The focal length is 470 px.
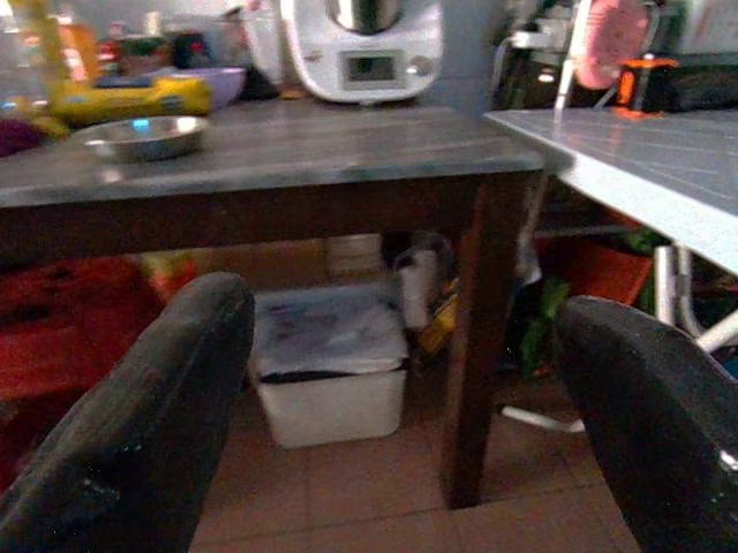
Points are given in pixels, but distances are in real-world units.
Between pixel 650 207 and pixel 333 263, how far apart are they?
2.535 ft

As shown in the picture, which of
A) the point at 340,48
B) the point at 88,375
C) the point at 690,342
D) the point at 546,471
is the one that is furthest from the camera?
the point at 546,471

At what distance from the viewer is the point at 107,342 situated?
73.8cm

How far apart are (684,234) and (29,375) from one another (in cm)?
86.4

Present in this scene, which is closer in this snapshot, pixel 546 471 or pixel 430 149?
pixel 430 149

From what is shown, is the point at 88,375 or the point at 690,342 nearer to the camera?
the point at 690,342

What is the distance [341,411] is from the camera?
3.240 feet

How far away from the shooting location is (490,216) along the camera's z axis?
1.915 feet

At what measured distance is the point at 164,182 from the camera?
483 mm

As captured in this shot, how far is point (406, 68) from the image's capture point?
84.4 centimetres

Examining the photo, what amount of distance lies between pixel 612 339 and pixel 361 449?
3.355 feet

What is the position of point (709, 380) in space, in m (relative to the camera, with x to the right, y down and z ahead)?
(0.048, 0.015, 0.066)

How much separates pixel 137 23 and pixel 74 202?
724 mm

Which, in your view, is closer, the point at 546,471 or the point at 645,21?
the point at 645,21

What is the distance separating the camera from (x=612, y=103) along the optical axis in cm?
85.6

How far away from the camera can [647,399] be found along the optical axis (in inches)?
2.79

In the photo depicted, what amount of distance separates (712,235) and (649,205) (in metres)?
0.076

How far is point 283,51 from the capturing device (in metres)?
1.019

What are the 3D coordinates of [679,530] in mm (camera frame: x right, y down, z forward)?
(43, 36, 65)

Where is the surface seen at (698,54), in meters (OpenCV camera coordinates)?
(0.602, -0.410, 0.864)

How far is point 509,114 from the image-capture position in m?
0.814

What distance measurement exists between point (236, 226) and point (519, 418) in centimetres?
79.9

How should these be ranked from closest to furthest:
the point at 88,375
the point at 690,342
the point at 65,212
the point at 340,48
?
the point at 690,342, the point at 65,212, the point at 88,375, the point at 340,48
